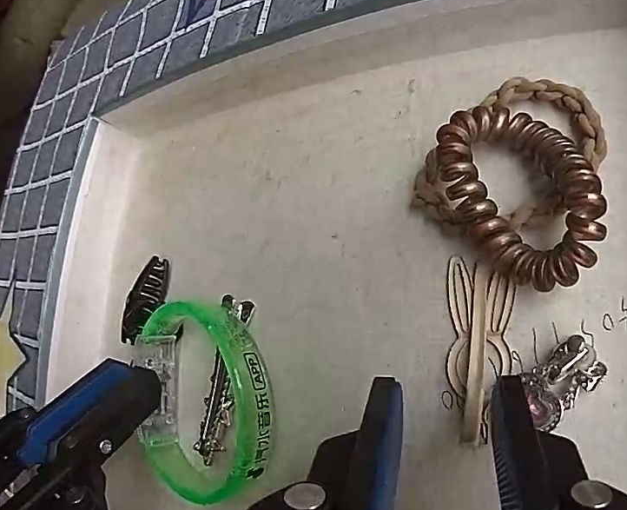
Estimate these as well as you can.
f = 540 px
How far would I have to move to get from the spot at pixel <163, 478> to the shallow cream tray near <372, 24> in a straight line (m)? -> Roughly 0.185 meters.
Give a pixel on the beige rabbit-ear hair clip, and its distance along the optical axis in m. -> <478, 337>, 0.144 meters
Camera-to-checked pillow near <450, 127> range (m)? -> No checked pillow in view, so I can't say.
Can you tell if the spot at pixel <432, 300> is more than 0.065 meters away from the camera? Write 1 for yes and 0 for no. -> 1
